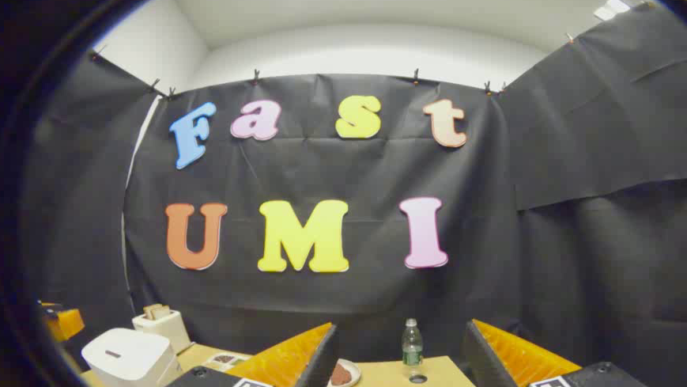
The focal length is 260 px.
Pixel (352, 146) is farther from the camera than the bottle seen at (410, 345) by forty-six centimetres.
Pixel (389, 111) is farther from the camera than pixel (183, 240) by seventeen centimetres.
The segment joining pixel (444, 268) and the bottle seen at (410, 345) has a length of thirty-nine centimetres.
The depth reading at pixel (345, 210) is ninety-five centimetres.
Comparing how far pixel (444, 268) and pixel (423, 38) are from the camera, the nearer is pixel (444, 268).
